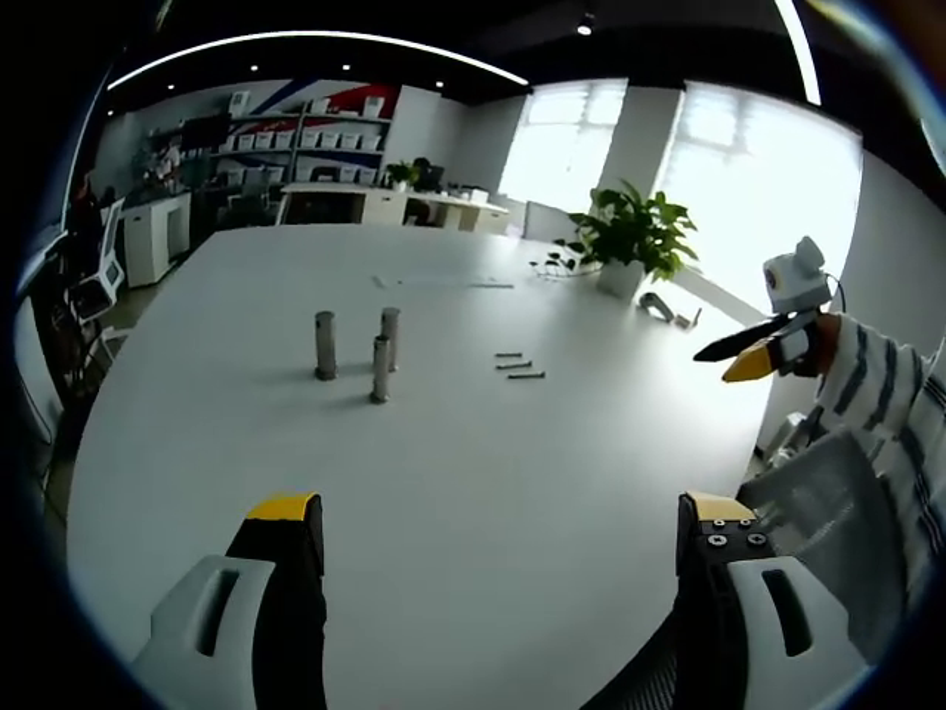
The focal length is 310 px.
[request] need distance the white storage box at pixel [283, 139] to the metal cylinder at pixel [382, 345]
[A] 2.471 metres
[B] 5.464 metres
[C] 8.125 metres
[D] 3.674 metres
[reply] B
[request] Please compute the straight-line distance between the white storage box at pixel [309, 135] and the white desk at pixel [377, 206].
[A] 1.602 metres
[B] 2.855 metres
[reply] B
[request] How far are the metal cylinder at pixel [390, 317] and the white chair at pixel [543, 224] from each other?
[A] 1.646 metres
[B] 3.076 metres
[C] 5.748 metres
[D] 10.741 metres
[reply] A
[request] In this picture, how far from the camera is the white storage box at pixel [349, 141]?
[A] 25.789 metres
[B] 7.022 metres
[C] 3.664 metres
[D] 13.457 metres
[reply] C
